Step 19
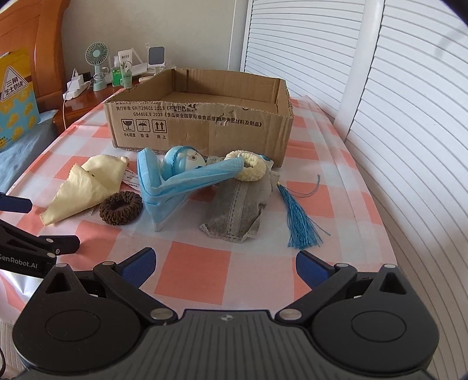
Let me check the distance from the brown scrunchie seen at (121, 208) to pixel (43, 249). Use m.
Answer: They're about 0.102 m apart.
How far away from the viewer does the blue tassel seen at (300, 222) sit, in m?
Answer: Its depth is about 0.214 m.
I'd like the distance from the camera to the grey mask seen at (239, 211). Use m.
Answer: About 0.203 m from the camera.
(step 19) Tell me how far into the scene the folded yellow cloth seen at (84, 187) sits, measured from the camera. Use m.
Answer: About 0.214 m.
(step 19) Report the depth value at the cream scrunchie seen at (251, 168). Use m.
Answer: 0.212 m or so.
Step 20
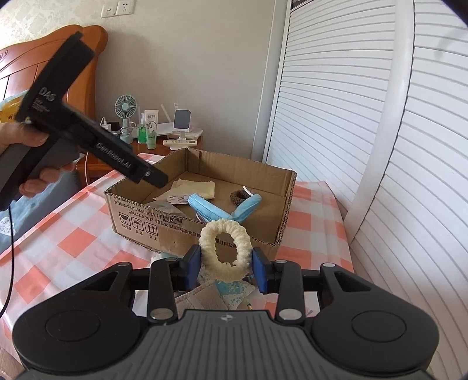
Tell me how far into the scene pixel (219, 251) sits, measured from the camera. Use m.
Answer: Approximately 0.254 m.
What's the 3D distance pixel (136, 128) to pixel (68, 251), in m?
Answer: My estimate is 0.727 m.
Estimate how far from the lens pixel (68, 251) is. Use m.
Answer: The camera is 0.273 m from pixel (68, 251).
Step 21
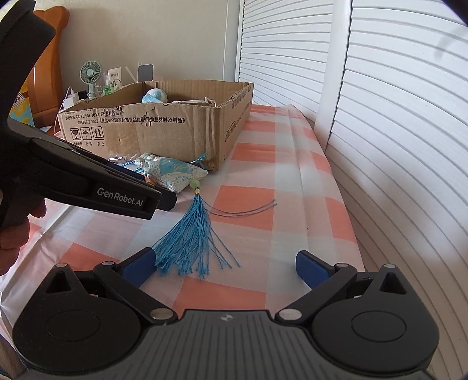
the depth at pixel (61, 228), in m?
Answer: It's about 0.168 m away.
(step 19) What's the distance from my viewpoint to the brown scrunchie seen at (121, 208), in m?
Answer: 0.216 m, roughly.
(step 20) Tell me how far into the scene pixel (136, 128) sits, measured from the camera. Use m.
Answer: The depth is 0.863 m.
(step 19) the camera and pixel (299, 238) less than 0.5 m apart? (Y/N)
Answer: Y
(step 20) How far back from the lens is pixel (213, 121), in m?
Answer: It's 1.048 m away.
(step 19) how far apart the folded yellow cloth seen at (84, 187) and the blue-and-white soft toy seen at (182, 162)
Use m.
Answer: Best guess: 0.121 m.
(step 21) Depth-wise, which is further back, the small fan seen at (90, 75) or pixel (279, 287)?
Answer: That's the small fan seen at (90, 75).
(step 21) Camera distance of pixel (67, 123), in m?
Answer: 0.236 m from the camera.
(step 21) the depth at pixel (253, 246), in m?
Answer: About 0.164 m.
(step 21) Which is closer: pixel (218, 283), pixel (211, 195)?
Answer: I'd say pixel (218, 283).
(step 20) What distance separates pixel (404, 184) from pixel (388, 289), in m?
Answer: Roughly 0.181 m.
